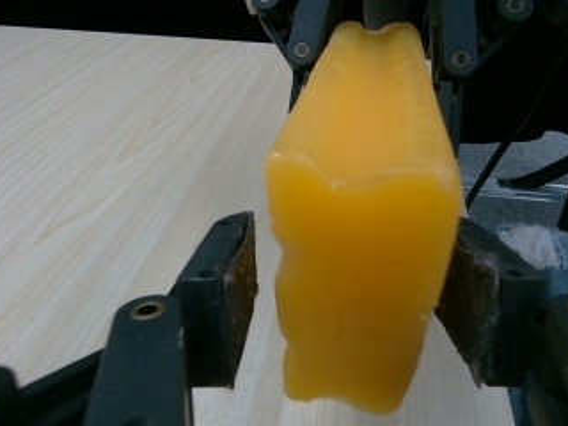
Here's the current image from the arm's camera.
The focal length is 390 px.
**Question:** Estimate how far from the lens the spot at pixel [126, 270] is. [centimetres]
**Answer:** 22.3

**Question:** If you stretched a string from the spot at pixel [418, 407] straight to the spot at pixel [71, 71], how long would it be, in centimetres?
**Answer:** 46.1

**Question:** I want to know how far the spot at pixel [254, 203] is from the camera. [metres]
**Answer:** 0.268

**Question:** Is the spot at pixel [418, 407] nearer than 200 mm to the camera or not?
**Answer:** Yep

